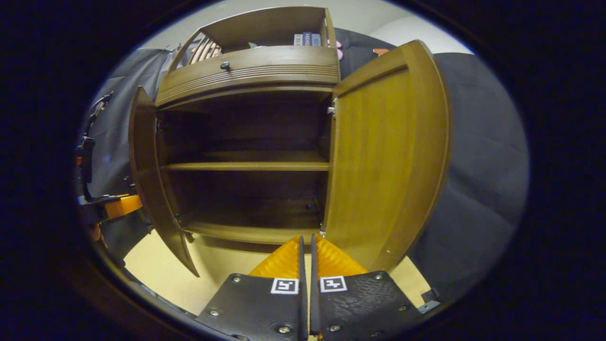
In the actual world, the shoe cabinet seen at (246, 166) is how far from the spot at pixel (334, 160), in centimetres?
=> 22.5
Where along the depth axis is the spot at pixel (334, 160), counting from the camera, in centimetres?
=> 34.5
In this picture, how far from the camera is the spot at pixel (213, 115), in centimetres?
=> 58.0
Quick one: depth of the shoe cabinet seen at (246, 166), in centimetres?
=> 38.0
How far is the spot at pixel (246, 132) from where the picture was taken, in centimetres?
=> 62.7
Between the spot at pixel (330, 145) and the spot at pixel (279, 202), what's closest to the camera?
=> spot at pixel (330, 145)
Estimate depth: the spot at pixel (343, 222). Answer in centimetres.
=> 29.2
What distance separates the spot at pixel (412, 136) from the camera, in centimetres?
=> 10.9
